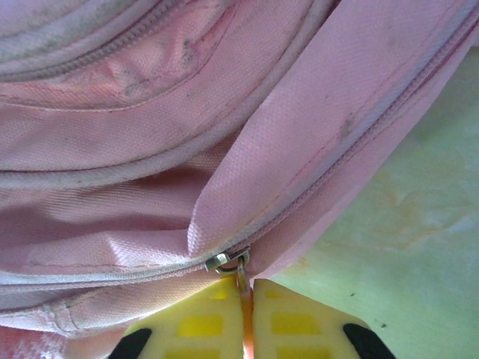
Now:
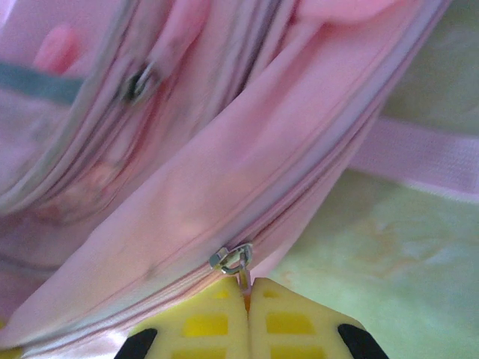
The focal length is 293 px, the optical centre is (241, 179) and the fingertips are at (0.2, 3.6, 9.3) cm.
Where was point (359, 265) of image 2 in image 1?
[380, 238]
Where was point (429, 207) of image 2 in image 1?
[449, 176]
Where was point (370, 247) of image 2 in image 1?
[391, 218]
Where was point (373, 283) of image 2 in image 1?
[394, 255]
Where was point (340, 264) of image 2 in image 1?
[359, 238]
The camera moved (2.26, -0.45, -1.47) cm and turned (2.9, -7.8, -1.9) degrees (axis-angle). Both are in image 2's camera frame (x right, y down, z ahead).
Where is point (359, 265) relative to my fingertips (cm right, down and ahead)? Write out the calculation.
In image 1: (380, 238)
Lens distortion: small
Without the rotation = (380, 238) rotated by (-2.9, 7.8, 1.9) degrees = (432, 265)
Shift in x = 432 - 359 = 73 px
Pixels from centre = 432 - 241 = 191 px
Depth = (focal length · move right - pixels from centre · move ahead) / shift = (293 · 2.26 - 191 · (-1.47)) / 73 = (662.18 - (-280.77)) / 73 = 942.95 / 73 = 12.9 cm
Right of the camera = (x - centre x) · depth / focal length = (359 - 241) · 12.9 / 293 = 5.2 cm
Down from the camera = (y - centre y) · depth / focal length = (265 - 179) · 12.9 / 293 = 3.8 cm
Offset = (right, down, depth) - fingertips = (5.2, 3.8, 12.9) - (0.2, 3.6, 9.3) = (5.0, 0.2, 3.6) cm
Between the fingers? no
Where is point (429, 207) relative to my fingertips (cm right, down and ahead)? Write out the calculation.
In image 1: (449, 176)
Lens distortion: small
Without the rotation = (449, 176) rotated by (-2.9, 7.8, 1.9) degrees = (516, 200)
Shift in x = 516 - 429 = 87 px
Pixels from centre = 516 - 241 = 275 px
Depth = (focal length · move right - pixels from centre · move ahead) / shift = (293 · 2.26 - 275 · (-1.47)) / 87 = (662.18 - (-404.25)) / 87 = 1066.43 / 87 = 12.3 cm
Right of the camera = (x - centre x) · depth / focal length = (429 - 241) · 12.3 / 293 = 7.9 cm
Down from the camera = (y - centre y) · depth / focal length = (207 - 179) · 12.3 / 293 = 1.2 cm
Offset = (right, down, depth) - fingertips = (7.9, 1.2, 12.3) - (0.2, 3.6, 9.3) = (7.7, -2.4, 3.0) cm
Between the fingers? no
